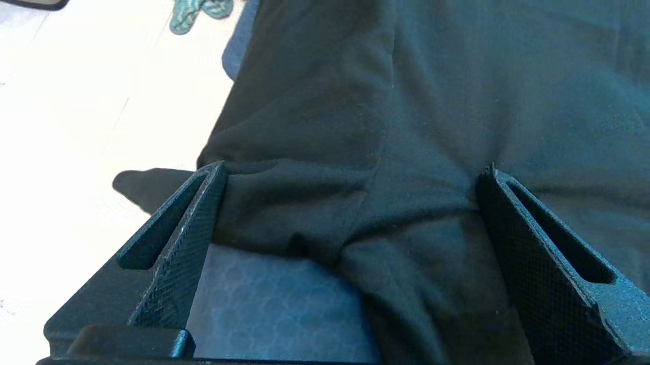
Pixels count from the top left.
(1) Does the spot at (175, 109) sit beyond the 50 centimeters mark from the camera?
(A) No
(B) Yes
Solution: (B) Yes
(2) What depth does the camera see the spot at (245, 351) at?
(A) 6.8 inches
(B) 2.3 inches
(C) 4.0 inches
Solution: (C) 4.0 inches
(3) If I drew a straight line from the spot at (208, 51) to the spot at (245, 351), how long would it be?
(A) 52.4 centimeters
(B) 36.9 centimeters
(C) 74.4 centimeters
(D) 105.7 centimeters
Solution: (C) 74.4 centimeters
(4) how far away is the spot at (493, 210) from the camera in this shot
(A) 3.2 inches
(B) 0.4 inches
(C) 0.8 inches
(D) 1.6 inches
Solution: (A) 3.2 inches
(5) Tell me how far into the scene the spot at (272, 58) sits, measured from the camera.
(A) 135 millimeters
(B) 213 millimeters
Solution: (A) 135 millimeters
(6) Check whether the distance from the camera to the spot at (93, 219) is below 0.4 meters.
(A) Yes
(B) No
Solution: (B) No
